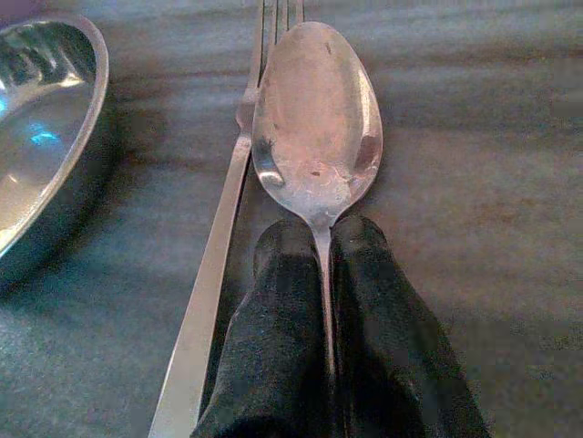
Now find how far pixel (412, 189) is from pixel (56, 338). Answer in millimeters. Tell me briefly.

About 117mm apart.

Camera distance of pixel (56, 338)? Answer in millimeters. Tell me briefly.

Around 113mm.

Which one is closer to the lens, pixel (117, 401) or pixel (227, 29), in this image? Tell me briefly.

That would be pixel (117, 401).

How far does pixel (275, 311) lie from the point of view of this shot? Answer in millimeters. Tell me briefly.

That's 63mm.

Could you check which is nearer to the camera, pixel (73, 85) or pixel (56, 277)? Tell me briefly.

It's pixel (56, 277).

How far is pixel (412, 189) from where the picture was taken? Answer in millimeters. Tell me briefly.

I'd estimate 107mm.

